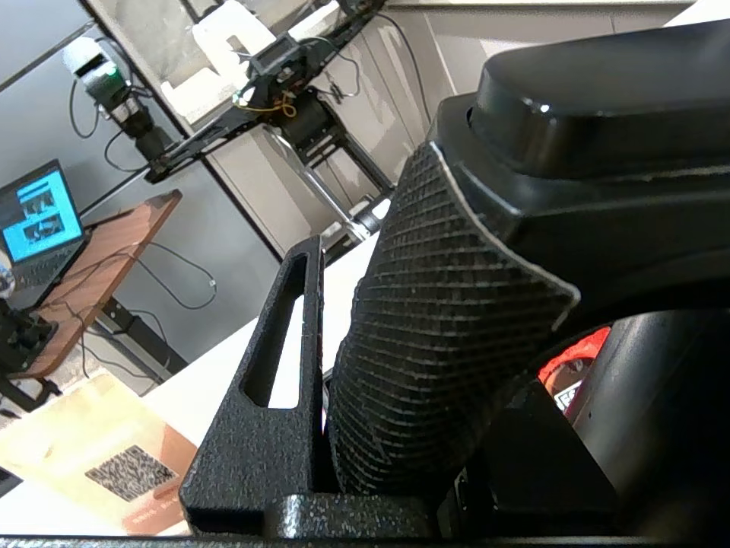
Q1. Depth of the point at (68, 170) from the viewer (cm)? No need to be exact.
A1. 131

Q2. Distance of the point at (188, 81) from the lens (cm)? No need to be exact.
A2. 171

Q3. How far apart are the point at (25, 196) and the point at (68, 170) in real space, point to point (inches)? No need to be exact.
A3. 6

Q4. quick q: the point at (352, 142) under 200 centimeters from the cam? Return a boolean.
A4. true

